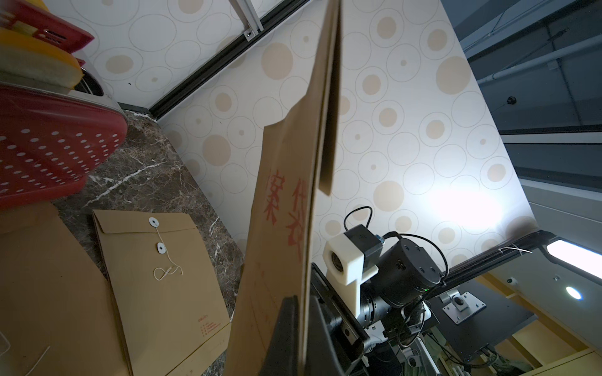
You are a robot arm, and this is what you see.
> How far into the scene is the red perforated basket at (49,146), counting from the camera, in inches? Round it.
9 in or so.
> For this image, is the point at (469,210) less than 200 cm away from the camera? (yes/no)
Yes
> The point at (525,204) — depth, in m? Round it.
It's roughly 0.72 m from the lens.
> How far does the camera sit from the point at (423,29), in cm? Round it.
The depth is 65 cm.
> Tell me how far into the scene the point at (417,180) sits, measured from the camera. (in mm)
Approximately 731 mm.
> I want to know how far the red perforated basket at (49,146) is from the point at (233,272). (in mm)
That's roughly 513 mm.
